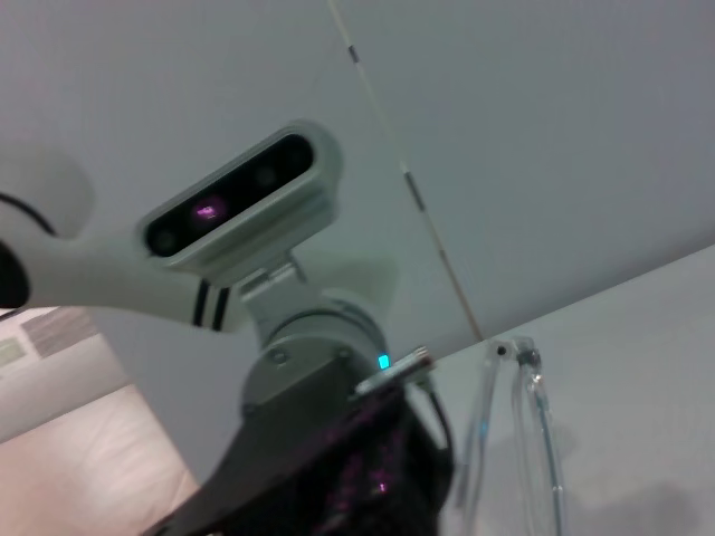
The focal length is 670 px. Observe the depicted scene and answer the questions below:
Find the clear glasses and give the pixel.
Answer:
(525, 448)

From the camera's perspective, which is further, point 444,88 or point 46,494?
point 46,494

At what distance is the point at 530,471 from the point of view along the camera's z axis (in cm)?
51.0

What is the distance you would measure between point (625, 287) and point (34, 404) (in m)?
4.17

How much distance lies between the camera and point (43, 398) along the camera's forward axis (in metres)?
4.16

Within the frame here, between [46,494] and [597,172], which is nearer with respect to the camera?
[597,172]

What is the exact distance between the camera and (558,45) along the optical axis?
0.66m

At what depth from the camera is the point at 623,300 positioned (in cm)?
69.5

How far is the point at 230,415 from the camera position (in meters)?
0.79

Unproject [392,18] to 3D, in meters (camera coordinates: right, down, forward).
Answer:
(0.026, -0.238, 0.644)

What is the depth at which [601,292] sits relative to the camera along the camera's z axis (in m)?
0.73

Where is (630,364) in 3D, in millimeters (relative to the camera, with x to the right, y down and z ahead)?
(228, 82, 586)

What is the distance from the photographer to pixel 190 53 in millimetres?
652

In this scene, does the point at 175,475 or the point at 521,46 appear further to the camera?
the point at 175,475

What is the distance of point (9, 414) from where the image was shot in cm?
410.8

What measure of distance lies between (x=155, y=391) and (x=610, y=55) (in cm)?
60.1

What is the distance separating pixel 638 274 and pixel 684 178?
11.0 cm

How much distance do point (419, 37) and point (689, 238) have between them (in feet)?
1.16
